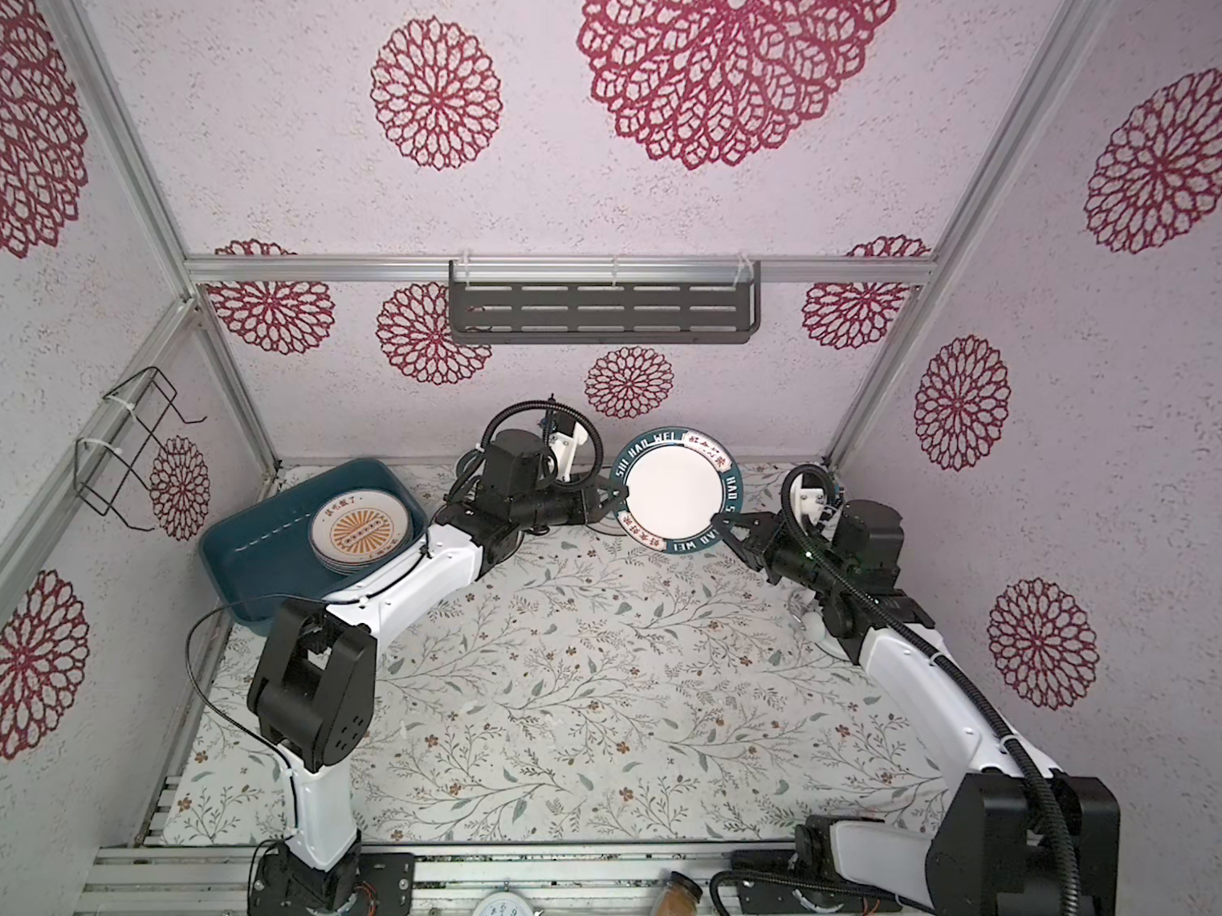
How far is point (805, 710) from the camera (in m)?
0.910
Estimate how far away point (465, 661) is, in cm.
96.0
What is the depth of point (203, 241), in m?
0.933
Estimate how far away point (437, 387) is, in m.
1.152
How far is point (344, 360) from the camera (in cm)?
109.8
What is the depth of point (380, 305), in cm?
102.3
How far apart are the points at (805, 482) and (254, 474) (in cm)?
106.0
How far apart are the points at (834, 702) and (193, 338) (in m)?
1.202
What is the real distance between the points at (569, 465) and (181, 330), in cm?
64.3
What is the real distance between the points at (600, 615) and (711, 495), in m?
0.305
